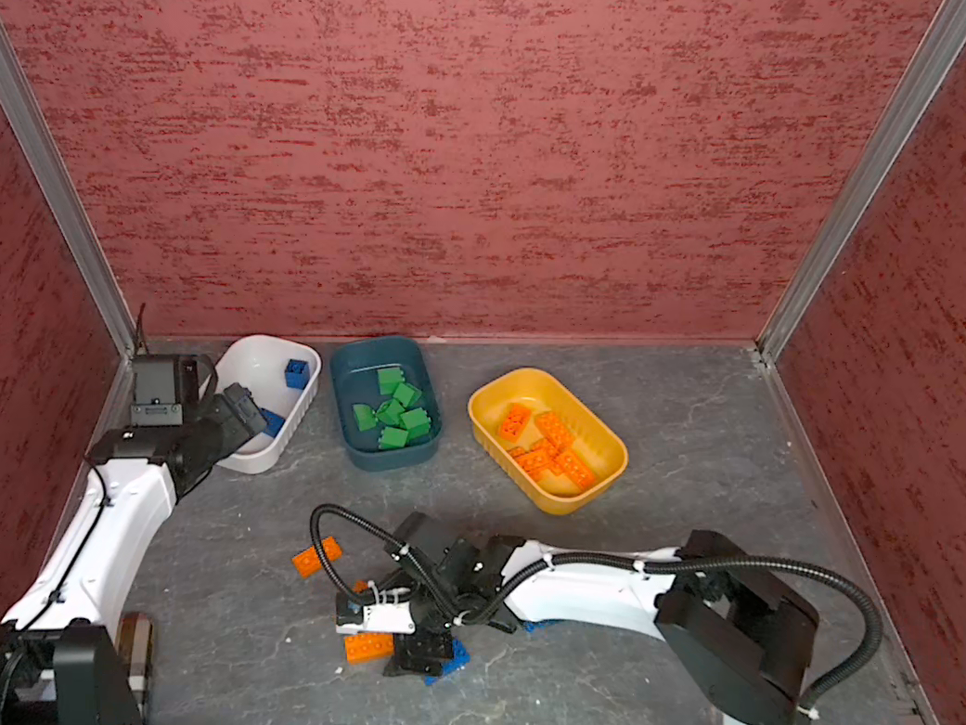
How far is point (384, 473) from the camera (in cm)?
106.1
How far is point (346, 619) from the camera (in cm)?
76.1
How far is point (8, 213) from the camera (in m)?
0.923
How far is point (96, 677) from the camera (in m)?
0.426
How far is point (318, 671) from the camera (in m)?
0.870
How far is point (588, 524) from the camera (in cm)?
100.4
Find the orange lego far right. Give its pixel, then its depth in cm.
(561, 436), 108.0 cm
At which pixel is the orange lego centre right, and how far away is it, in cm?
(539, 467), 104.5 cm
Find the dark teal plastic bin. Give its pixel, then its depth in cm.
(391, 417), 110.4 cm
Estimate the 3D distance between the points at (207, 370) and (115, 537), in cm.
24.5
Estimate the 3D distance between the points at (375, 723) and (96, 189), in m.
0.878
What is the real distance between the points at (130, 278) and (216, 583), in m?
0.569
